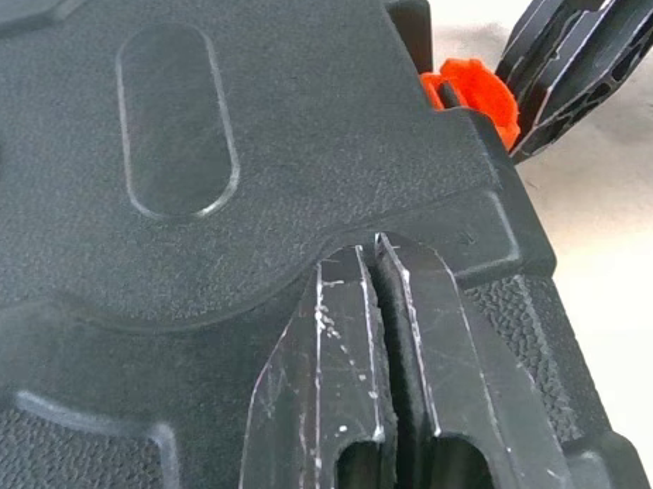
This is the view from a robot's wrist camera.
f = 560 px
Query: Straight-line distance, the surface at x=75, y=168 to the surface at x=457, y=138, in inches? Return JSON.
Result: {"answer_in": 3.2}
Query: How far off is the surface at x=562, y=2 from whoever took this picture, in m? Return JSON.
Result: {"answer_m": 0.162}
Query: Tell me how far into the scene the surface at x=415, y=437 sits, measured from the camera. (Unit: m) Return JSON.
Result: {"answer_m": 0.060}
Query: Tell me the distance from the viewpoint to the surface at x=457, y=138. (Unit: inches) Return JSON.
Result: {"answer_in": 4.7}
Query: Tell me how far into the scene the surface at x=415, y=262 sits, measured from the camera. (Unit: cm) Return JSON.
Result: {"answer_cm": 8.2}
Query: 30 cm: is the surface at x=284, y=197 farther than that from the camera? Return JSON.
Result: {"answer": false}
